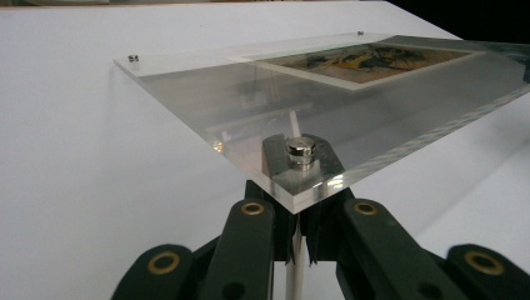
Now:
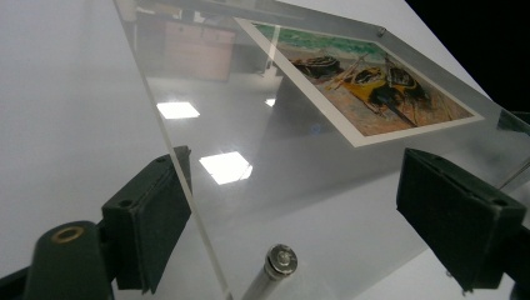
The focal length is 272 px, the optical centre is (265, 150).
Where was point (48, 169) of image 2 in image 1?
[158, 204]
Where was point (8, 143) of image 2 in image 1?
[128, 192]
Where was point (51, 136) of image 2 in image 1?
[153, 182]
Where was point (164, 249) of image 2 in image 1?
on the gripper
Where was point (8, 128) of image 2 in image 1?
[125, 182]
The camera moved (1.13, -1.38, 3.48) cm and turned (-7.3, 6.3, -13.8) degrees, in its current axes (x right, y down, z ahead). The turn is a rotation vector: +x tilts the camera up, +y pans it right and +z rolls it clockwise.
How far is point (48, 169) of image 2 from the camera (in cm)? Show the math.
Same point in image 1: (158, 204)
Lens distortion: small
With the camera's turn undone = (158, 204) rotated by (7.3, -6.3, 13.8) degrees = (117, 139)
Parallax in x = 117 - 48 = 69 px
Pixels from centre = 117 - 265 = -148 px
Depth = (focal length · move right - pixels from centre · move ahead) / parallax = (272 · 1.13 - (-148) · 3.48) / 69 = (307.36 - (-515.04)) / 69 = 822.4 / 69 = 11.9 cm
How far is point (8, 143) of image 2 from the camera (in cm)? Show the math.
Same point in image 1: (128, 192)
Lens distortion: small
With the camera's turn undone = (128, 192) rotated by (7.3, -6.3, 13.8) degrees = (87, 119)
Parallax in x = 87 - 8 = 79 px
Pixels from centre = 87 - 265 = -178 px
Depth = (focal length · move right - pixels from centre · move ahead) / parallax = (272 · 1.13 - (-178) · 3.48) / 79 = (307.36 - (-619.44)) / 79 = 926.8 / 79 = 11.7 cm
